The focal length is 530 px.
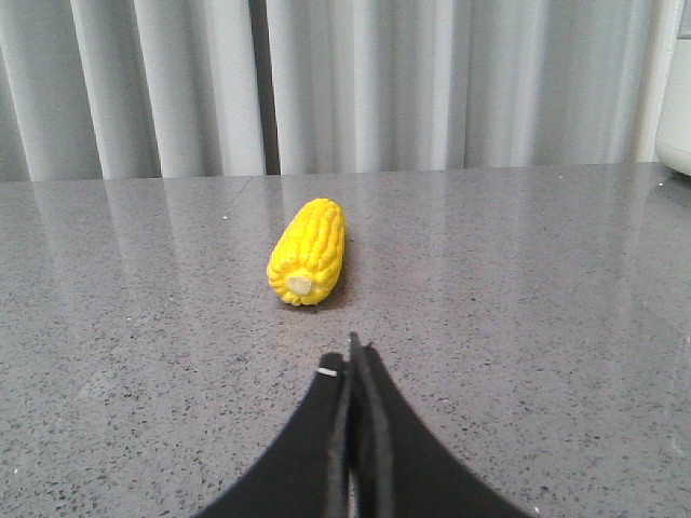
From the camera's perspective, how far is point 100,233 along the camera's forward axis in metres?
0.55

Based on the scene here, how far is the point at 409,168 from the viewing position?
2.569 feet

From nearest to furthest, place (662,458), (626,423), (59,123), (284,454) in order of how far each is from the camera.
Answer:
(284,454), (662,458), (626,423), (59,123)

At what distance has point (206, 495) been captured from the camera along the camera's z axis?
22.6 cm

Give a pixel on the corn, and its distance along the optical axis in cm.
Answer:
(310, 251), 36.8 cm

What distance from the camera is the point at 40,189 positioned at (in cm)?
73.8

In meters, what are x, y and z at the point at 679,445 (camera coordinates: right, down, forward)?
(0.153, 0.090, 0.243)

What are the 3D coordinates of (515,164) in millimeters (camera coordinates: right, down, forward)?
(251, -119, 772)

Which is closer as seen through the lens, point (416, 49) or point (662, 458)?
point (662, 458)

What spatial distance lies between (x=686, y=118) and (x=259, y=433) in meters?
0.59

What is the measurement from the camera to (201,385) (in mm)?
298

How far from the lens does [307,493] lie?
0.07 meters

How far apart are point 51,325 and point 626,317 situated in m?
0.39

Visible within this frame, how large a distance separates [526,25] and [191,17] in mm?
451

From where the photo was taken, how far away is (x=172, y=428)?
0.27 m

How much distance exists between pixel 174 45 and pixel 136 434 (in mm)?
619

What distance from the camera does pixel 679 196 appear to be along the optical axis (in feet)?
1.98

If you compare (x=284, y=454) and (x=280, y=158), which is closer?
(x=284, y=454)
